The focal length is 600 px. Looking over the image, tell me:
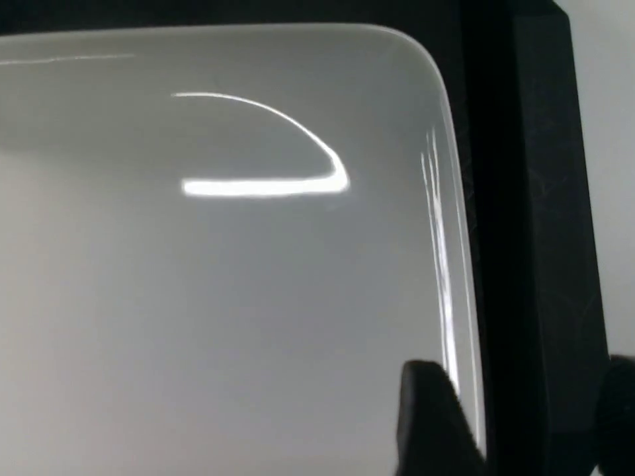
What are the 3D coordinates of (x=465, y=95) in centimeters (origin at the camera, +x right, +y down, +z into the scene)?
(6.8, -6.6, 28.2)

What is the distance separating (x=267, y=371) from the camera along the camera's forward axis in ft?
0.80

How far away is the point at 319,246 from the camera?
0.26 metres

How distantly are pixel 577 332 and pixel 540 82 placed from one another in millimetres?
103

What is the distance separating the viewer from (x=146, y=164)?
26.3 cm

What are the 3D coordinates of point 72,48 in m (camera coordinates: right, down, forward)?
(-0.112, -0.086, 0.274)

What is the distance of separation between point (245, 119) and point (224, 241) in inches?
2.23

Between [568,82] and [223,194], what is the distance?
0.498 feet

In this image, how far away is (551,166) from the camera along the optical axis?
9.68 inches

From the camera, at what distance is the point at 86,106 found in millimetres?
269

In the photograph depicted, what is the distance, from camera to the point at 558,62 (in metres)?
0.25

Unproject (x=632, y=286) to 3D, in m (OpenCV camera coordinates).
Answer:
(0.139, 0.022, 0.269)

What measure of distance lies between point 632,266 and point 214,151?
0.632 ft

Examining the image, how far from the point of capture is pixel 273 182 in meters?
0.27

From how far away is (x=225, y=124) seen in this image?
0.883ft

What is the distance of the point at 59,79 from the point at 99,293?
0.10 m

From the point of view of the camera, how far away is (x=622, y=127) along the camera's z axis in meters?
0.28

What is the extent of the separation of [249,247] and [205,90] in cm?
7.6
